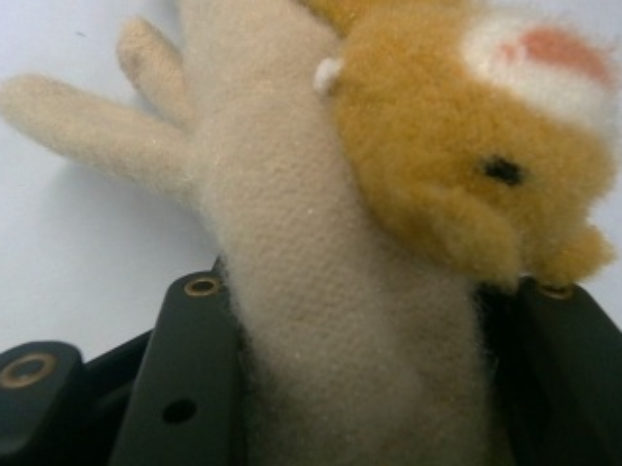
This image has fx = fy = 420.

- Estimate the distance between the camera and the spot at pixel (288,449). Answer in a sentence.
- It's 6.8 centimetres away.
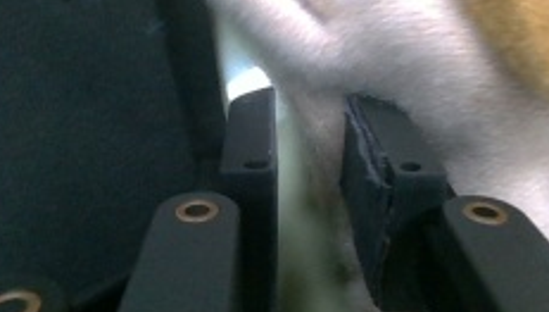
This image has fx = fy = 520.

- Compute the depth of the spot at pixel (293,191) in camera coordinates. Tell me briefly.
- Somewhere near 10.1 centimetres.
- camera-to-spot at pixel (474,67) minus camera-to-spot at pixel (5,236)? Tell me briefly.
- Estimated -2.6 centimetres.
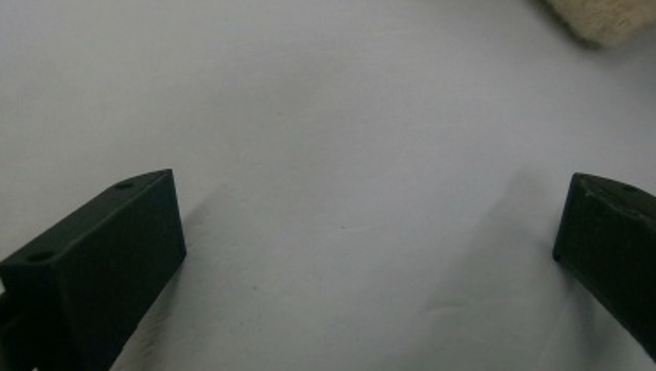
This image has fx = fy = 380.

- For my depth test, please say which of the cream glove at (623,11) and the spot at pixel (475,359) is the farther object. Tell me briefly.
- The cream glove at (623,11), I'd say.
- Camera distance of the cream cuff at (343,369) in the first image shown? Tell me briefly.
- Depth: 6.4 centimetres.
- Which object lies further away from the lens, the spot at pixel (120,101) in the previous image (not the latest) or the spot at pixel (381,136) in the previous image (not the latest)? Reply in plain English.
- The spot at pixel (120,101) in the previous image (not the latest).
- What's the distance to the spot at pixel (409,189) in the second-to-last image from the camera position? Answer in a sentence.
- The camera is 7.2 centimetres from the spot at pixel (409,189) in the second-to-last image.
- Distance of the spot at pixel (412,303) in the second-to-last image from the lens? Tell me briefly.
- Close to 8.0 centimetres.
